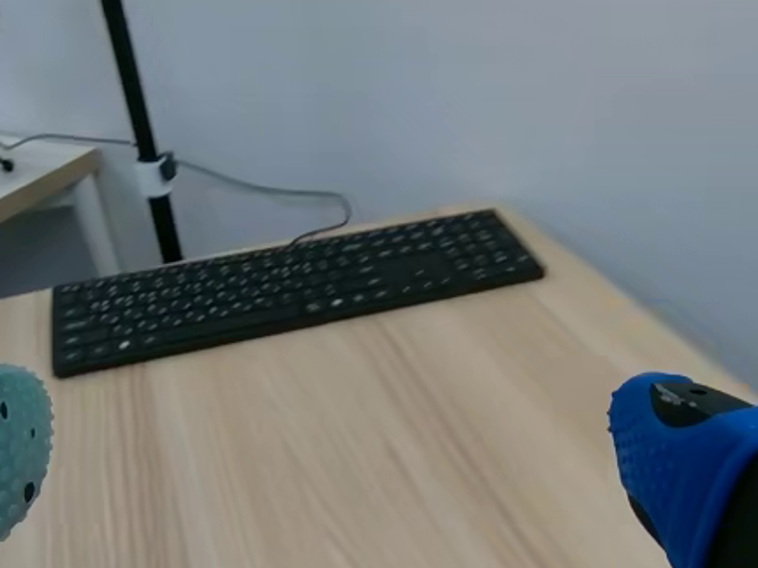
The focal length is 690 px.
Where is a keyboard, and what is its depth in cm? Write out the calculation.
Position in the image: (194, 305)
Endpoints: (53, 333), (516, 237)
Apparent size = sqrt((516 - 53)**2 + (333 - 237)**2) = 473 px
True size ~ 40.5 cm
Distance from the camera = focal length * true size / apparent size = 690 * 40.5 / 473 = 59.1 cm
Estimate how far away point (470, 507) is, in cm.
41.0
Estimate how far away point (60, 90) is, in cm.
81.8
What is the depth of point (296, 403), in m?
0.49
